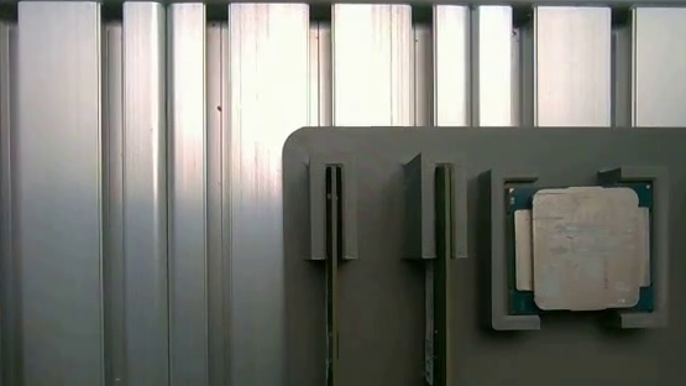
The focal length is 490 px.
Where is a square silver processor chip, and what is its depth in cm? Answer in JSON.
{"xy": [591, 250], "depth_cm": 17.0}
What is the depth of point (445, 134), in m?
0.183
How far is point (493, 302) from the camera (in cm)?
17.3
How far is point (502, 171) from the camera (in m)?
0.172
